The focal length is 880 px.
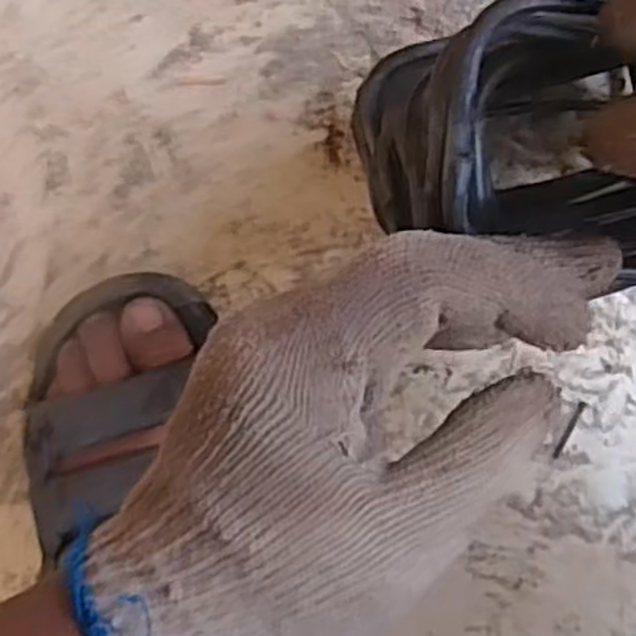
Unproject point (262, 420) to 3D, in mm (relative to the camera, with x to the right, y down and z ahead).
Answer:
(-13, 24, 215)

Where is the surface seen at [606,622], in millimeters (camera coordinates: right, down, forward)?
(171, 179, 518)

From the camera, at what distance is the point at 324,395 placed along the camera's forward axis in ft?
0.705

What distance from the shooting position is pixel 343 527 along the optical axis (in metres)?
0.215

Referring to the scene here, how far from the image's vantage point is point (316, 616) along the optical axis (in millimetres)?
221

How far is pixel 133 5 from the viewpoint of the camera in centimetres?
48.4

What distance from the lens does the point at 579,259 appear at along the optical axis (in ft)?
0.779

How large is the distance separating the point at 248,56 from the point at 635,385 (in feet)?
0.945

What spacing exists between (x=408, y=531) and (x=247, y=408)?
4.9 cm

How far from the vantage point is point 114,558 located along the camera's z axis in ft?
0.781

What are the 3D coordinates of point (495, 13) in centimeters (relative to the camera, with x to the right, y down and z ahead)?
(4.8, -8.1, 22.5)

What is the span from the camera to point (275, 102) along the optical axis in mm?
489

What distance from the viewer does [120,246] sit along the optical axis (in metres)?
0.507

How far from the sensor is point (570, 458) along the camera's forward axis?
19.75 inches
